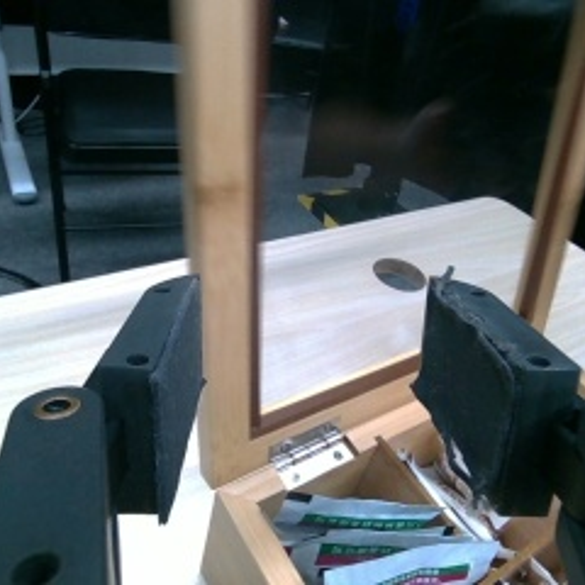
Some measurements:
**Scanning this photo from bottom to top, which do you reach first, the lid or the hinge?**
the hinge

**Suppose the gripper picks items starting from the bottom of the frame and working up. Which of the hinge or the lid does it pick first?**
the hinge

